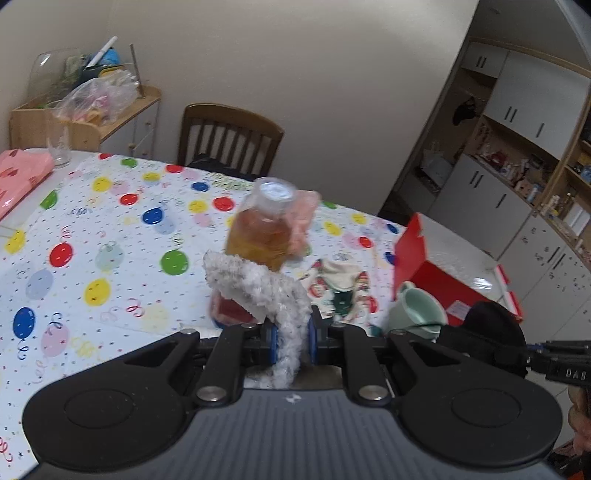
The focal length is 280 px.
How much distance lies between the surface at <197, 287> and the surface at <197, 345>, point to point? Round it. Use a full sentence. Between the surface at <197, 287> and the surface at <197, 345>, the distance is 29 centimeters.
Give me the range from the camera to the surface at <228, 285>. Round it. Use a full sentence. The picture puts the surface at <228, 285> at a depth of 13 centimeters.
Tell me the distance between the camera and the surface at <197, 345>. Round it. Use a full sentence. The surface at <197, 345> lies at roughly 9 centimeters from the camera.
Find which of the surface at <197, 287> and the surface at <279, 77> lies farther from the camera. Use a full sentence. Checking the surface at <197, 287> against the surface at <279, 77>, the farther from the camera turns out to be the surface at <279, 77>.
What distance separates the surface at <154, 43> from the camera? Round it. Use a full sentence. Along the camera's viewing axis, the surface at <154, 43> is 81 centimeters out.
If I'm looking through this camera, how far away is the surface at <391, 349>? Round it. Use a full sentence. Measured from the camera, the surface at <391, 349> is 8 centimeters away.
